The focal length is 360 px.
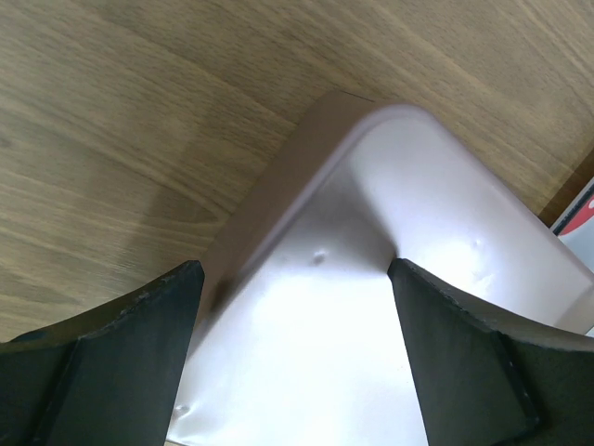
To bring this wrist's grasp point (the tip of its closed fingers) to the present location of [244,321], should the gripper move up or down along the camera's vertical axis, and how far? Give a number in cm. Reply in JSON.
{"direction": "down", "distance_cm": 2.2}

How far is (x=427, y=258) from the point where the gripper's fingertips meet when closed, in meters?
0.06

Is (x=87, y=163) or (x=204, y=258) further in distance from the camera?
(x=204, y=258)

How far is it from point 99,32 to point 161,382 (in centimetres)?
13.9

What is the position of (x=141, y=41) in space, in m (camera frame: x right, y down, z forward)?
(-0.067, -0.078, 0.152)

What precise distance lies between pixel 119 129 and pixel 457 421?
17.1cm

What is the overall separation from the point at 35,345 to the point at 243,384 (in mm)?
115

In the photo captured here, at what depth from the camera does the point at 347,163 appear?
12.6 cm

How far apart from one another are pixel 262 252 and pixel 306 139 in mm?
54

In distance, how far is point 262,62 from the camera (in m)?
0.17

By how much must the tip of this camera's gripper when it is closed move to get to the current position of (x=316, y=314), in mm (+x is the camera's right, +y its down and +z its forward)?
(9, 20, 4)

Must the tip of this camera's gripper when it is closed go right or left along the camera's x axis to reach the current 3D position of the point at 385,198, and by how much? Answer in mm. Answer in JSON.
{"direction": "right", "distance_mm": 34}

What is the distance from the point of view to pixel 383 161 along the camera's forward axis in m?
0.13

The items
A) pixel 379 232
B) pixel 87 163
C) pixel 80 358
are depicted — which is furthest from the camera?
pixel 87 163

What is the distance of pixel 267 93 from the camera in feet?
0.57

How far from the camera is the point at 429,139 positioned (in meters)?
0.13

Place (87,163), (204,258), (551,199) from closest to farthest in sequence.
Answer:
(87,163)
(204,258)
(551,199)

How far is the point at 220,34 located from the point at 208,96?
0.087 feet

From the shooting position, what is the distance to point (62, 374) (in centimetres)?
6.5

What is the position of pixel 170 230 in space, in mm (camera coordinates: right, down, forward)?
(-69, 3, 192)

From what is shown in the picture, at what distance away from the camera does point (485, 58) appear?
0.19 meters

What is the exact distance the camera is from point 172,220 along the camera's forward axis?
0.19m

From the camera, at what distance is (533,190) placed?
0.24 metres

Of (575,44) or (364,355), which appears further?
(575,44)

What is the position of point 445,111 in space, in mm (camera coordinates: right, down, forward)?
(81, -64, 200)

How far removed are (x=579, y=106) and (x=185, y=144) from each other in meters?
0.23

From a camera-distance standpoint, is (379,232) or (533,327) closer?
(533,327)
